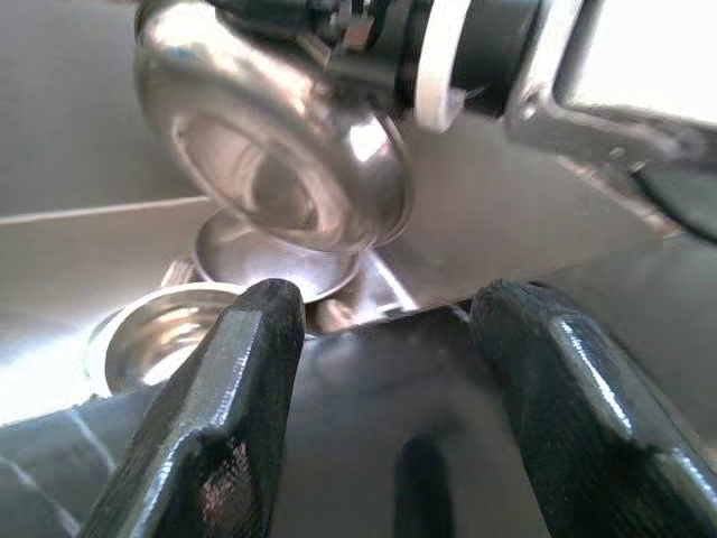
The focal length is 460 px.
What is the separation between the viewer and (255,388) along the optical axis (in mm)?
63

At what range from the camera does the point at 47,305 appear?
1.315 feet

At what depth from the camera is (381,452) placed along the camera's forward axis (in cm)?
11.0

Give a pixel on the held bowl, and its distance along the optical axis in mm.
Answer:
(280, 168), 217 mm

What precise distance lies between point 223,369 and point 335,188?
0.502ft

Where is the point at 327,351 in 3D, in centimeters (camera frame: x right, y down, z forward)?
(-0.9, 2.4, 12.9)

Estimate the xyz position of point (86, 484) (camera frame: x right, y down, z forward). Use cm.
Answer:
(-5.7, 4.6, 9.4)

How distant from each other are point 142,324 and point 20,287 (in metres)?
0.129

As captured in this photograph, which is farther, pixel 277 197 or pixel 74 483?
pixel 277 197

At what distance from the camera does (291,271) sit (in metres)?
0.491

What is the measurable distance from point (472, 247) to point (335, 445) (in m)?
0.311

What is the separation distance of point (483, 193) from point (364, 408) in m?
0.290

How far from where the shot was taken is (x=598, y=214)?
0.292 meters

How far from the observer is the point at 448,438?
0.116 meters

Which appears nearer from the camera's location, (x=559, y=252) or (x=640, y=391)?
(x=640, y=391)

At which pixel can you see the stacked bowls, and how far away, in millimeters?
(168,331), 393 millimeters

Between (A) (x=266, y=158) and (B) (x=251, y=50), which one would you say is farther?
(A) (x=266, y=158)

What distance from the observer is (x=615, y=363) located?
6.4cm

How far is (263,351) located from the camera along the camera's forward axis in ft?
0.226
